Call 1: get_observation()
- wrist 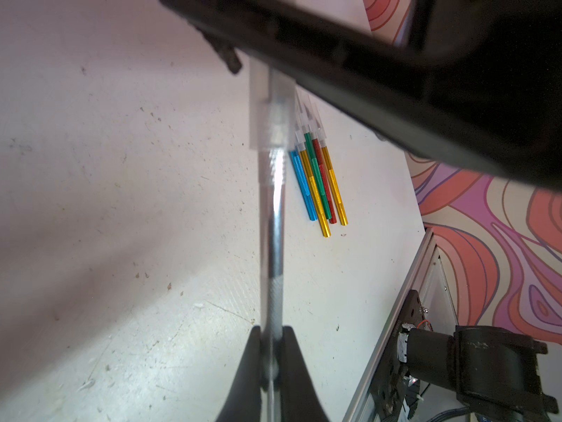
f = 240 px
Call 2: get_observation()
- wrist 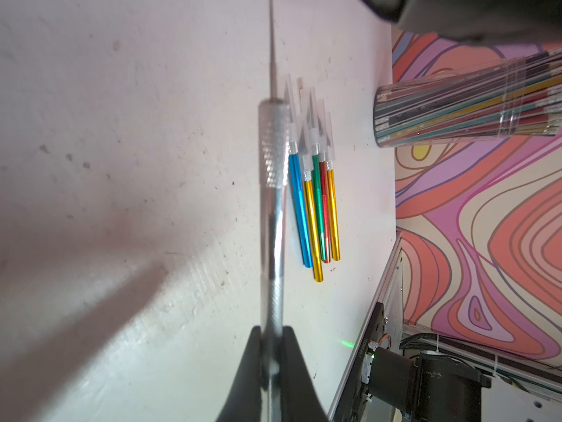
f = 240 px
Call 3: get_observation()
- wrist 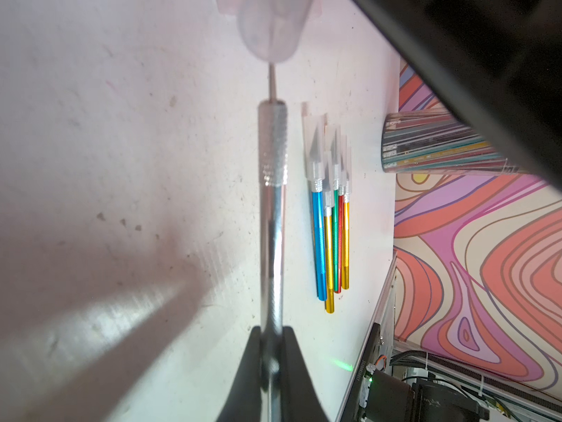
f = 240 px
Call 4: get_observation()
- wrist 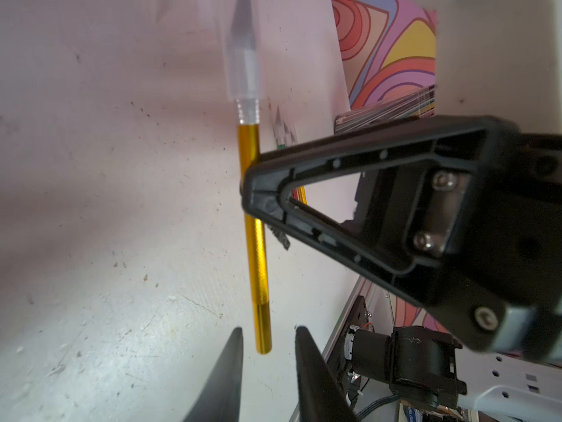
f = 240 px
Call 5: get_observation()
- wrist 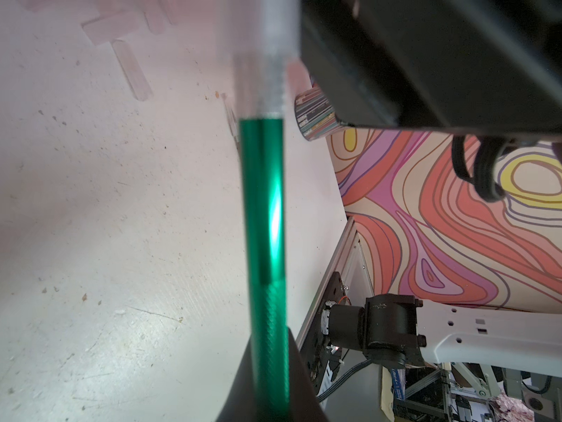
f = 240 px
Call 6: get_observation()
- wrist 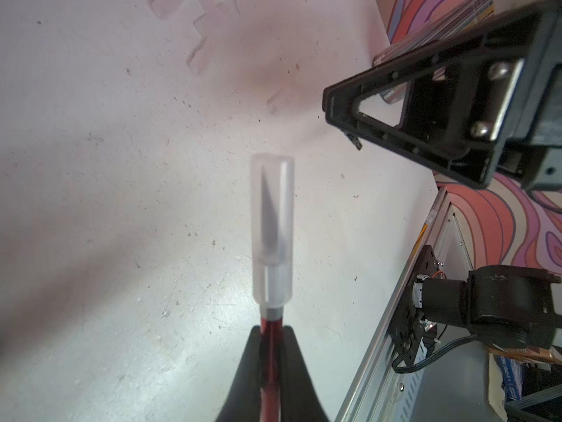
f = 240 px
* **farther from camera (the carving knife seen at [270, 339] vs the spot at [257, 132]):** the spot at [257, 132]
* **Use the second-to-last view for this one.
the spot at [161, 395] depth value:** 18 centimeters
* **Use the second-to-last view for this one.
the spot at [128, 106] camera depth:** 18 centimeters
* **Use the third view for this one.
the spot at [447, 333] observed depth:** 61 centimeters
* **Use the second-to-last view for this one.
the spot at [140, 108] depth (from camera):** 19 centimeters
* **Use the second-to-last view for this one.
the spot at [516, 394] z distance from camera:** 63 centimeters
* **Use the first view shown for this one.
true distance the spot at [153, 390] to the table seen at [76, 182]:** 12 centimeters
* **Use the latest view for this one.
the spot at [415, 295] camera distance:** 37 centimeters
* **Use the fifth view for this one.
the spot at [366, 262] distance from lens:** 70 centimeters
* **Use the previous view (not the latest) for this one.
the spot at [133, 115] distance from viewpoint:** 18 centimeters
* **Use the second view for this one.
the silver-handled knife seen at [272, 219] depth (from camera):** 7 centimeters
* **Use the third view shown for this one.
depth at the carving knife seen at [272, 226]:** 7 centimeters
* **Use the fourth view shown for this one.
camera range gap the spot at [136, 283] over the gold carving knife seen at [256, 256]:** 5 centimeters
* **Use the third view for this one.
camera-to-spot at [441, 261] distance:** 54 centimeters
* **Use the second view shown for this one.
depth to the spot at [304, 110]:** 18 centimeters
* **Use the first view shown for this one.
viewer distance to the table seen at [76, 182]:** 12 centimeters
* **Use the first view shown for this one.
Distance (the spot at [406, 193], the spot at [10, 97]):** 54 centimeters
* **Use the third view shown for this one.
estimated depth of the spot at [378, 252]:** 40 centimeters
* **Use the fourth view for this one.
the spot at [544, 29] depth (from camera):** 7 centimeters
